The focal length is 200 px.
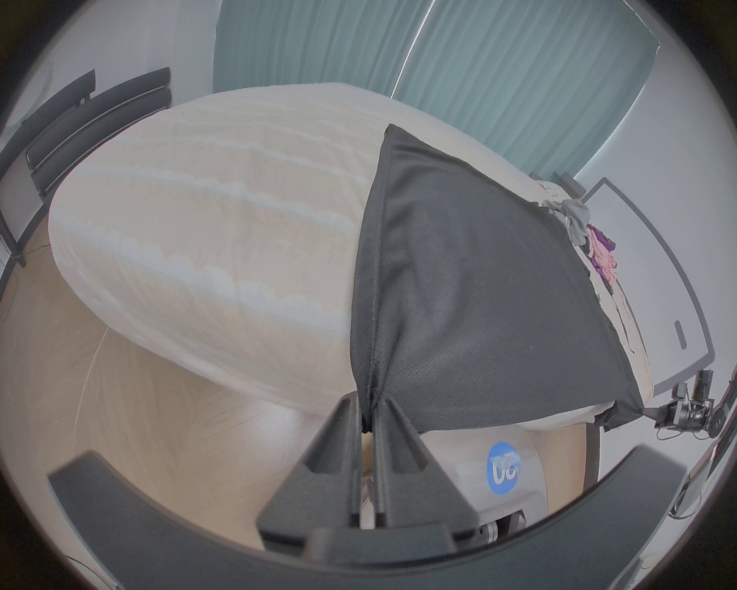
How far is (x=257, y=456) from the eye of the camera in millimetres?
344

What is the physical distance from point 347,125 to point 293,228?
29.7 centimetres

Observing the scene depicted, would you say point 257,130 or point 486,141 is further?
point 486,141

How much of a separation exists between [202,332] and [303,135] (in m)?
0.264

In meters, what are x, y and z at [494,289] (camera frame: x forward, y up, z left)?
(0.157, 0.005, -0.111)

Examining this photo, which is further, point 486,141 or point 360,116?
point 486,141

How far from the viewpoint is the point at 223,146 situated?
6.22 inches

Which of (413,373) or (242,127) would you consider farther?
(242,127)

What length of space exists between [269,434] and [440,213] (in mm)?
542

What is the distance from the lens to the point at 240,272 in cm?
10.7

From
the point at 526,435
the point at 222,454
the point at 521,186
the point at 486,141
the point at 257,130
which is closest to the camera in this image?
the point at 257,130

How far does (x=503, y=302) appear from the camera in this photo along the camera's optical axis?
15.5 centimetres

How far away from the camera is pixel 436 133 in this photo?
19.79 inches

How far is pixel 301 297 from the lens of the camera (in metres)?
0.113

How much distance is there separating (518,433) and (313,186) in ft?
1.639

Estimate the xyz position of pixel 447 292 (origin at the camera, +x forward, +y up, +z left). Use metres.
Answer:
(0.139, 0.002, -0.058)

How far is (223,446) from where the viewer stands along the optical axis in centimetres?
32.6

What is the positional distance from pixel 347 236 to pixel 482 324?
0.122 meters

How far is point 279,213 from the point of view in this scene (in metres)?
0.136

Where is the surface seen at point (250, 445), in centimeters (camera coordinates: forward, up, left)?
(35.2, -34.5, 27.1)

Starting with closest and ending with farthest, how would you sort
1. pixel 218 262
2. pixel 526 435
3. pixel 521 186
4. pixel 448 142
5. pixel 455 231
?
1. pixel 218 262
2. pixel 455 231
3. pixel 526 435
4. pixel 448 142
5. pixel 521 186

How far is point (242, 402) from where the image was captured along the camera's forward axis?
39.8 centimetres

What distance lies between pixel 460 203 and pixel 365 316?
18.5cm
